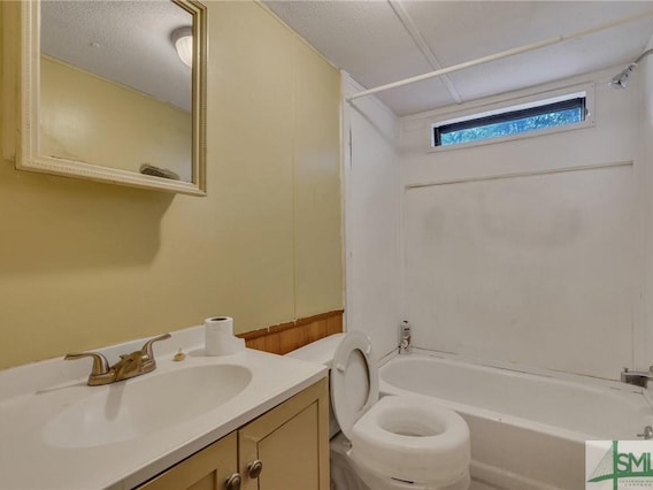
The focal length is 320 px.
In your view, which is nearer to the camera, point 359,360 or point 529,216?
point 359,360

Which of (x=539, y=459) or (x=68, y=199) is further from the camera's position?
(x=539, y=459)

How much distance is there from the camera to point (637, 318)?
1.88m

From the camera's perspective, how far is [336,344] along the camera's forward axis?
5.36ft

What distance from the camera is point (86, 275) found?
923mm

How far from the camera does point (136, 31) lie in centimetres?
103

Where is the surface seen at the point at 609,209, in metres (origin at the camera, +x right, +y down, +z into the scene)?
(1.76, -0.22, 1.96)

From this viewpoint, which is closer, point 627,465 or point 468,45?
point 627,465

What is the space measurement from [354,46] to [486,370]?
2.25 metres

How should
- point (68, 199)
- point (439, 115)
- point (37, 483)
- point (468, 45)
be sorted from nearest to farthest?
1. point (37, 483)
2. point (68, 199)
3. point (468, 45)
4. point (439, 115)

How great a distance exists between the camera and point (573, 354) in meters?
2.06

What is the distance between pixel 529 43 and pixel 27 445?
2477mm

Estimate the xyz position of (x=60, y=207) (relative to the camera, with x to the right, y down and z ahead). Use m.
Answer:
(-0.70, -0.10, 0.87)

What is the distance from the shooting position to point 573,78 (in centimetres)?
205

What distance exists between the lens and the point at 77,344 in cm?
90

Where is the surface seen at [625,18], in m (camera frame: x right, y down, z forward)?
(1.18, -0.89, 1.24)

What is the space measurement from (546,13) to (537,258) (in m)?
1.42

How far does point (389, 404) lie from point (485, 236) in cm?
143

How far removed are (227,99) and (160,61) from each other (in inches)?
10.6

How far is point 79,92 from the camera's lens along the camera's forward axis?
35.1 inches

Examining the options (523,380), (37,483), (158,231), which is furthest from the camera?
(523,380)

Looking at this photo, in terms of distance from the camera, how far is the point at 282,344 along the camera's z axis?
1514mm

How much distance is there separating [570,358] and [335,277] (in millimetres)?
1643
